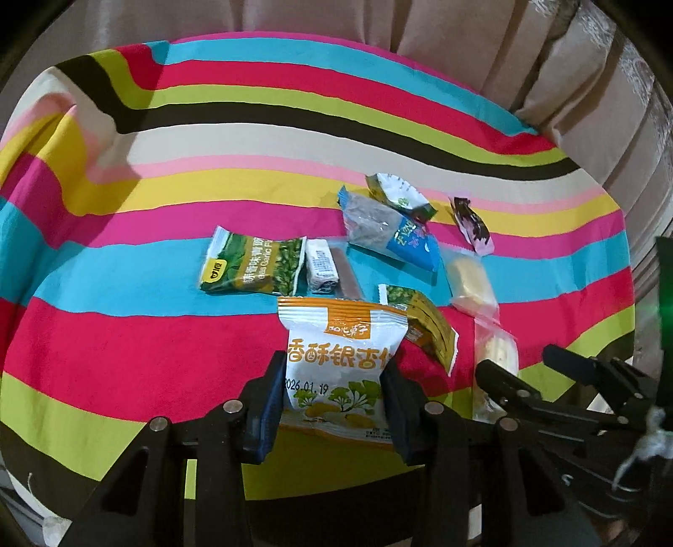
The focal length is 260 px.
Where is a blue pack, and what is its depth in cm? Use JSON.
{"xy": [374, 227], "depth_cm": 18.6}
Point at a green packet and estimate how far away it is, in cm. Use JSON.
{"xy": [239, 263], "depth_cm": 16.1}
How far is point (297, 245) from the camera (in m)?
0.173
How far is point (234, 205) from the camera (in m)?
0.202
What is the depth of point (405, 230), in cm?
18.6
